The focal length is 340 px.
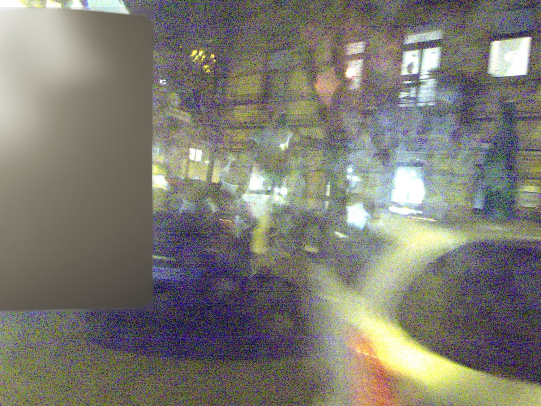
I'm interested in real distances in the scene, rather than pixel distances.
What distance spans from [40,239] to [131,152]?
6549mm

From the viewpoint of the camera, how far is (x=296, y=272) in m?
7.88

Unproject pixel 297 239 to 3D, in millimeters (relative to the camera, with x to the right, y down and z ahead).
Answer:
(673, 867, 8328)

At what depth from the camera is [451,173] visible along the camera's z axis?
1005 centimetres

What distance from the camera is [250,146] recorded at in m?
14.1

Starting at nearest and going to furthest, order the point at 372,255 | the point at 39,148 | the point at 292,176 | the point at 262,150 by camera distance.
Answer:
the point at 372,255 → the point at 292,176 → the point at 262,150 → the point at 39,148

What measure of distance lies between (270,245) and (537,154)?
756 centimetres

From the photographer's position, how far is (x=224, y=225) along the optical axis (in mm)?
3343

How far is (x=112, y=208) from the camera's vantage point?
3.23m

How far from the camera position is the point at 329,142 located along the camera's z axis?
8893 millimetres

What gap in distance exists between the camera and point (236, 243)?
3.36 metres

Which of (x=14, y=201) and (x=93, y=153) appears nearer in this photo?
(x=14, y=201)

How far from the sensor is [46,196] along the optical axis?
4.42 metres

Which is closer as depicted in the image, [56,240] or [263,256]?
[56,240]

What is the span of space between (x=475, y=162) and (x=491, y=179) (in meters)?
2.14

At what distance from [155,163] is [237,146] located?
23.3 meters

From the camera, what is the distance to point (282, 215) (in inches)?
344

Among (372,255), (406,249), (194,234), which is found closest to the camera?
(406,249)

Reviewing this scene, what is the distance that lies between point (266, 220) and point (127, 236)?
566cm

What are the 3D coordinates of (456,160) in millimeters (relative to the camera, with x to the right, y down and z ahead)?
(5540, -1220, 10057)

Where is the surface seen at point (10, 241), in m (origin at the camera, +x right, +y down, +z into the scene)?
(-3.32, 0.47, 4.31)

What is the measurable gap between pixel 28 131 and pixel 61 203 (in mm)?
32126
